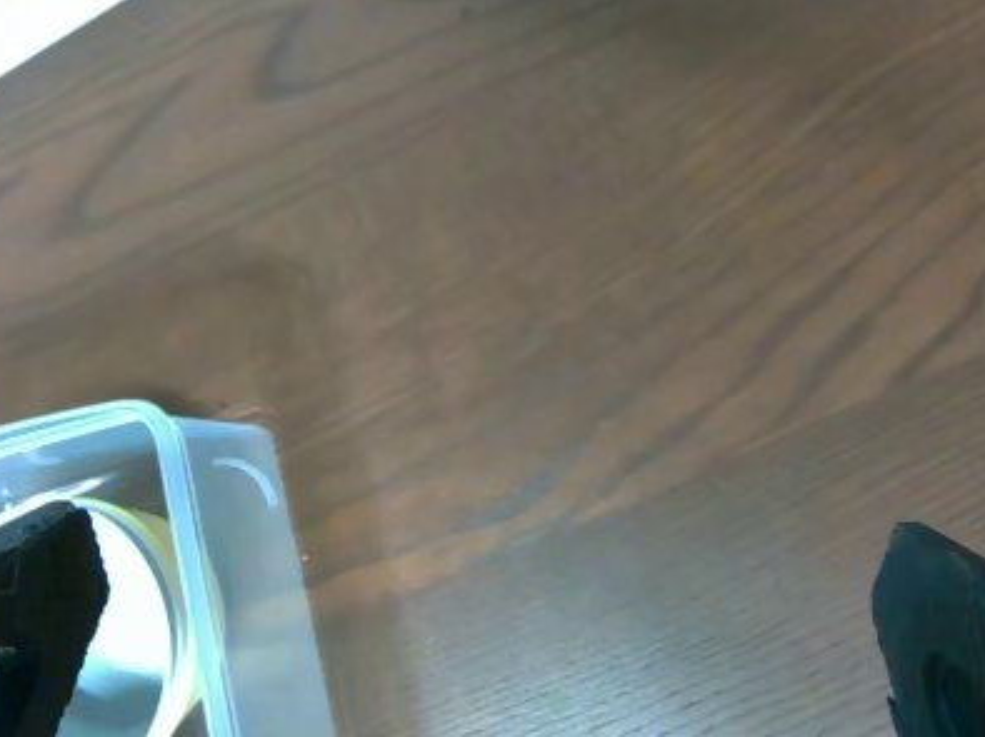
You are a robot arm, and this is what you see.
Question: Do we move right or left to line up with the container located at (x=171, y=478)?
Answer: left

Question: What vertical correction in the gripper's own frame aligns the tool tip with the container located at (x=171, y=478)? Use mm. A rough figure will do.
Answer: down 110 mm

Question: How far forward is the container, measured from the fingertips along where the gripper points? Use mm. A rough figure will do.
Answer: 159 mm

